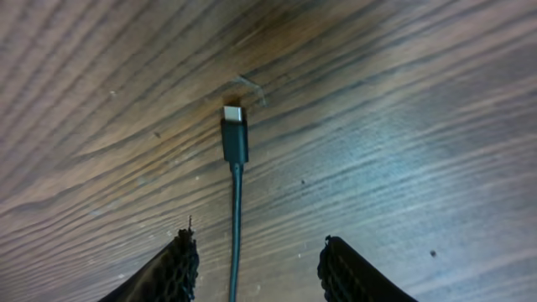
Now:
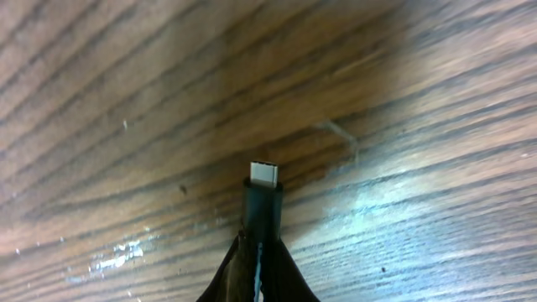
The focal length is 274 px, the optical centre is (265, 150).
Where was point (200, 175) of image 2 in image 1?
[166, 123]
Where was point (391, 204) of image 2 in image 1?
[295, 132]
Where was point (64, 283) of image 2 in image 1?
[89, 216]
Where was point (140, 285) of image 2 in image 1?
[141, 212]
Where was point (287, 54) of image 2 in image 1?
[205, 35]
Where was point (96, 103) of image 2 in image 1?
[92, 80]
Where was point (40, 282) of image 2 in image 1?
[73, 217]
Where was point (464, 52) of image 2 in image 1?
[313, 22]
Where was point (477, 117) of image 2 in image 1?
[334, 64]
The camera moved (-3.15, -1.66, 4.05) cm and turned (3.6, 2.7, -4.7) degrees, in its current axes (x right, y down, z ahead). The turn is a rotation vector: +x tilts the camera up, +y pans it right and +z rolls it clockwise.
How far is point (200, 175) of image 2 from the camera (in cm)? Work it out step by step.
Same point in image 1: (166, 123)
Lens distortion: small
With the camera's turn undone = (166, 123) rotated by (-3.6, -2.7, 4.7) degrees = (154, 131)
Disparity in x = 154 − 200 = -46 px
Pixels from centre = 154 − 265 = -111 px
Depth = (focal length × move right − pixels from centre × move ahead) ÷ disparity = (274 × (-3.15) − (-111) × 4.05) ÷ (-46) = (-863.1 − (-449.55)) ÷ (-46) = -413.55 ÷ (-46) = 9.0 cm
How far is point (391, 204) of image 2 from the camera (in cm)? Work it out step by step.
Same point in image 1: (295, 132)
Lens distortion: small
With the camera's turn undone = (295, 132) rotated by (-3.6, -2.7, 4.7) degrees = (283, 151)
Disparity in x = 283 − 391 = -108 px
Pixels from centre = 283 − 265 = 18 px
Depth = (focal length × move right − pixels from centre × move ahead) ÷ disparity = (274 × (-3.15) − 18 × 4.05) ÷ (-108) = (-863.1 − 72.9) ÷ (-108) = -936 ÷ (-108) = 8.7 cm
